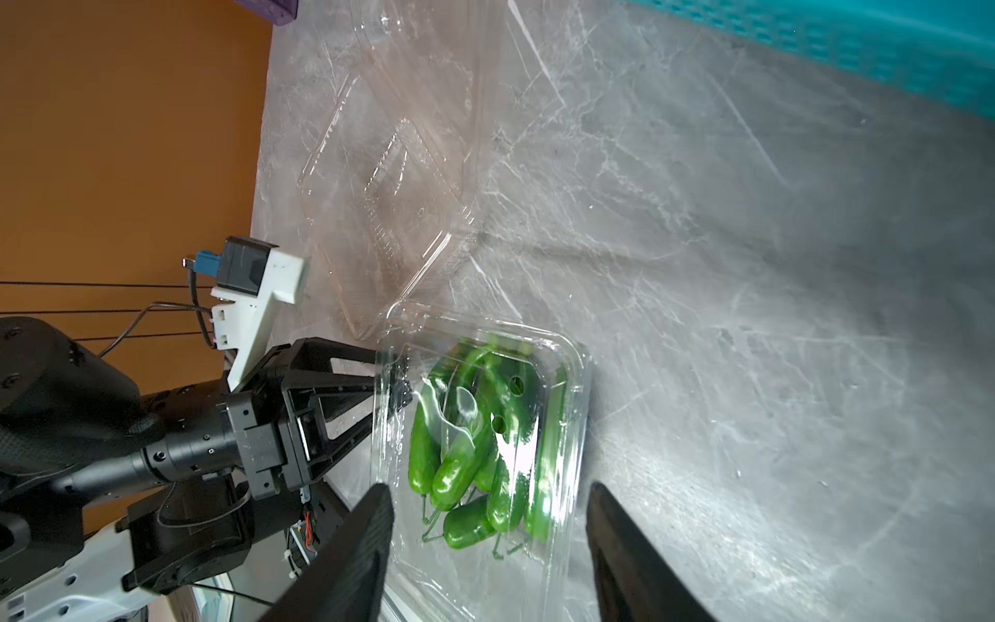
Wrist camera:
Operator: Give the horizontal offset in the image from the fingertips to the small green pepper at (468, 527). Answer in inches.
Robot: left by 0.5
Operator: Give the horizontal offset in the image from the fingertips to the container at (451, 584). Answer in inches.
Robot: left by 1.2
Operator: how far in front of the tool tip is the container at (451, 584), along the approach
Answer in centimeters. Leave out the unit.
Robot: 9.7
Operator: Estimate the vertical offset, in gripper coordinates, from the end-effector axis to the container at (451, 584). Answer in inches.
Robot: down by 9.0
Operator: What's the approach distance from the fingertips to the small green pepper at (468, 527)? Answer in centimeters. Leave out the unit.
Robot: 8.0
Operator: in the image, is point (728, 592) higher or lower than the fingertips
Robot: lower
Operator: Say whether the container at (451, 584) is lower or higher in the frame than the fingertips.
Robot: lower
